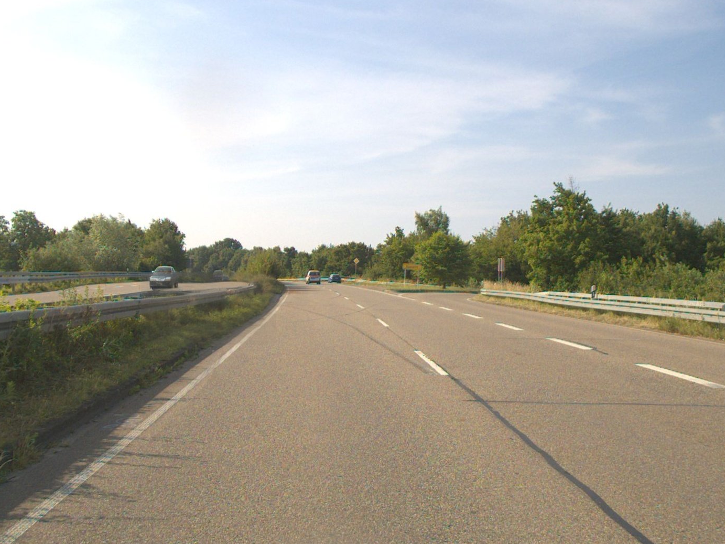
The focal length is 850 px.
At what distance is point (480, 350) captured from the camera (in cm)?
1710

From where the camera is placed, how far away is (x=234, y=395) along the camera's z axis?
34.4 ft

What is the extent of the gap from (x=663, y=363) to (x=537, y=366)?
8.06 feet

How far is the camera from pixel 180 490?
19.6 ft

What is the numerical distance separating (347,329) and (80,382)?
520 inches

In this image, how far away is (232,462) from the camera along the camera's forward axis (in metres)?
6.86

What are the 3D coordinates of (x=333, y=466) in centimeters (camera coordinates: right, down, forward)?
(-23, 146, 669)

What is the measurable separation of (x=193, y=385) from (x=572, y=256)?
50.8 metres

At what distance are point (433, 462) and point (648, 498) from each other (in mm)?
1757

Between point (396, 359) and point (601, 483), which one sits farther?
point (396, 359)

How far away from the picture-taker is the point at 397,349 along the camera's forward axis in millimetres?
17025

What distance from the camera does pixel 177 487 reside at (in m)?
6.05

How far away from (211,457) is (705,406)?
613 cm

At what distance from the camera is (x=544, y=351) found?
55.1ft

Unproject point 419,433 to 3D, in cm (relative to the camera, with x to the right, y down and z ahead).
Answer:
(54, 146, 805)

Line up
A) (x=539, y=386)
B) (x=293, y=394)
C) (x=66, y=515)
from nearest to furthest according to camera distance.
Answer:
(x=66, y=515)
(x=293, y=394)
(x=539, y=386)

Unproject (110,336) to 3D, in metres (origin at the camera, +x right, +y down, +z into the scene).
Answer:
(-4.12, 1.01, 13.81)

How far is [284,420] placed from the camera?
28.6 feet

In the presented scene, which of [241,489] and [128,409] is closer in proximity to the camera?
[241,489]

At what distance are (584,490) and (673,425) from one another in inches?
127

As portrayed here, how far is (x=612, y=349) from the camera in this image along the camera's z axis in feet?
57.2

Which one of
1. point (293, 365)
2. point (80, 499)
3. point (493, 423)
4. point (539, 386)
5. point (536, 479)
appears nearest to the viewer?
point (80, 499)
